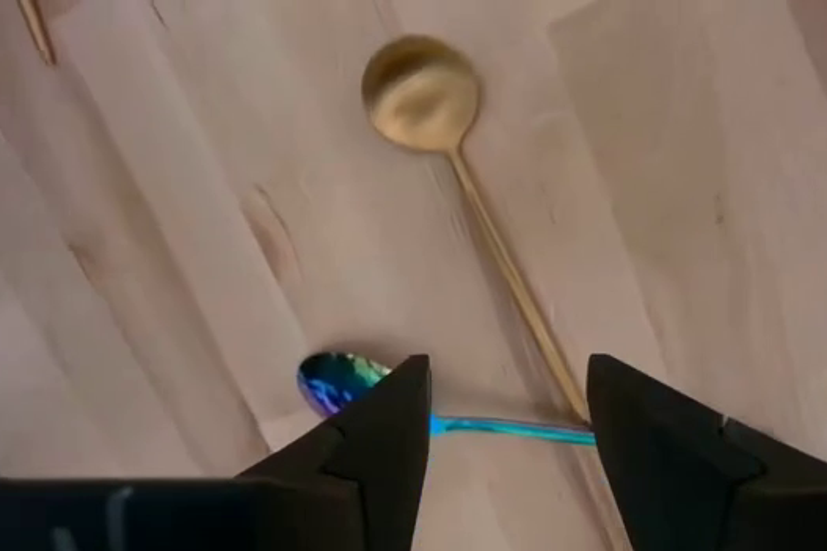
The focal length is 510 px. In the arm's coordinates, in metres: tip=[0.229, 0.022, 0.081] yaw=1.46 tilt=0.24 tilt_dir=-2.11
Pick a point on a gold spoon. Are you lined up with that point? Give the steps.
Gold spoon: pixel (422, 91)
Where the gripper would land: (547, 274)
Gap right in the picture ≈ -0.043 m
Gap up in the picture ≈ 0.066 m
Picture right, in the arm's axes = (cos(yaw), sin(yaw)) = (cos(1.46), sin(1.46)) = (0.111, 0.994)
Picture up, in the arm's axes = (-sin(yaw), cos(yaw)) = (-0.994, 0.111)
Move = gap right · picture right + gap up · picture up = -0.043 · (0.111, 0.994) + 0.066 · (-0.994, 0.111) = (-0.070, -0.035) m
Target = tip + move = (0.229, 0.022) + (-0.070, -0.035) = (0.159, -0.013) m
Distance to move = √((-0.070)² + (-0.035)²) = 0.078 m
Lined up (within 0.02 m)? 0.078 ≥ 0.02, so no
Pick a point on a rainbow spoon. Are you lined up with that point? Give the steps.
Rainbow spoon: pixel (339, 382)
Where the gripper would land: (547, 274)
Gap right in the picture ≈ -0.082 m
Gap up in the picture ≈ -0.046 m
Picture right, in the arm's axes = (cos(yaw), sin(yaw)) = (cos(1.46), sin(1.46)) = (0.111, 0.994)
Picture up, in the arm's axes = (-sin(yaw), cos(yaw)) = (-0.994, 0.111)
Move = gap right · picture right + gap up · picture up = -0.082 · (0.111, 0.994) + (-0.046) · (-0.994, 0.111) = (0.037, -0.087) m
Target = tip + move = (0.229, 0.022) + (0.037, -0.087) = (0.266, -0.065) m
Distance to move = √(0.037² + (-0.087)²) = 0.095 m
Lined up (within 0.02 m)? 0.095 ≥ 0.02, so no
